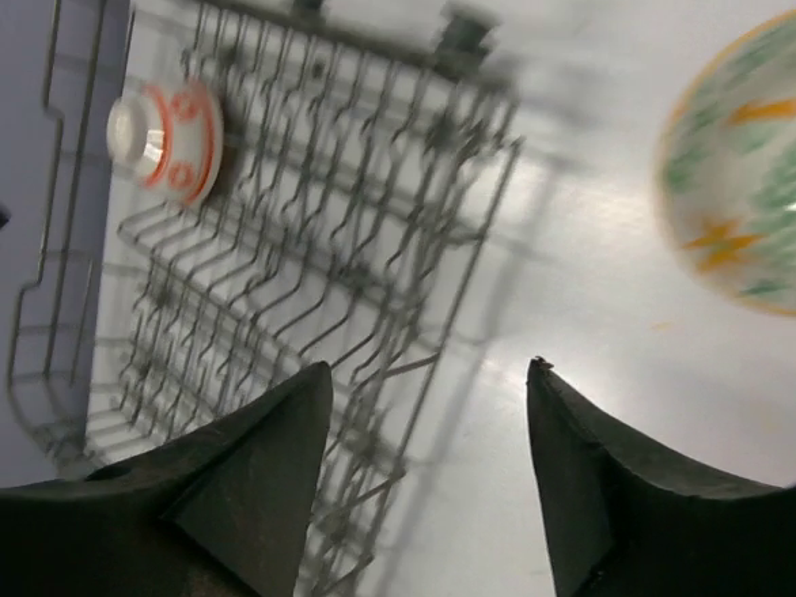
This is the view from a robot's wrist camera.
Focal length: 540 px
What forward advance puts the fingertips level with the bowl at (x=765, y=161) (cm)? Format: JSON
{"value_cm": 13.3}

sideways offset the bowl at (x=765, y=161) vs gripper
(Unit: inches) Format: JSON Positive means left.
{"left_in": -6.1}

